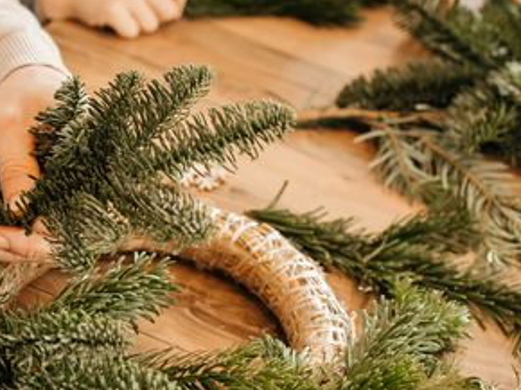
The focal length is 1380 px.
Set the gripper width for the evergreen sprig @ column 135, row 160: how wide is it?
A. 15.0 centimetres
B. 8.8 centimetres
Answer: B. 8.8 centimetres
what depth is the evergreen sprig @ column 135, row 160 at
A. 69.2 centimetres
B. 146.5 centimetres
Answer: A. 69.2 centimetres
